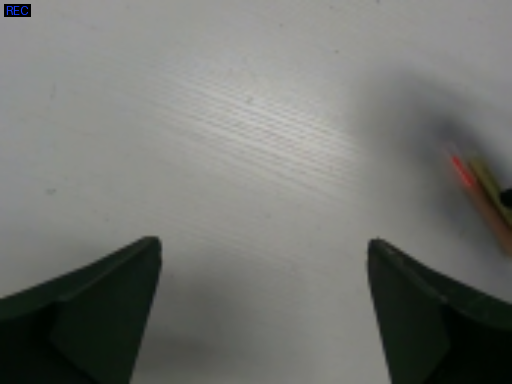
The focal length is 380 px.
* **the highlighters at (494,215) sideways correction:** 0.178 m right
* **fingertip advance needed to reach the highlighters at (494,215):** 0.101 m
